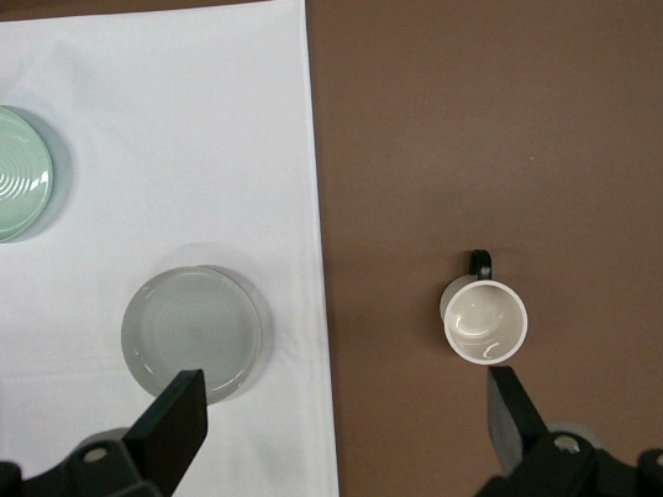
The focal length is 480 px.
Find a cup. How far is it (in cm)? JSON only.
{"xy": [483, 314], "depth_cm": 62.4}
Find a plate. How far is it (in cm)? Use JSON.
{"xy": [17, 174], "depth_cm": 64.0}
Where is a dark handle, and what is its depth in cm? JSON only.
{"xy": [480, 267], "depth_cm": 58.8}
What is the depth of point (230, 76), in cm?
64.0
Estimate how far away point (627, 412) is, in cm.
62.4
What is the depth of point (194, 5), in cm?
64.2
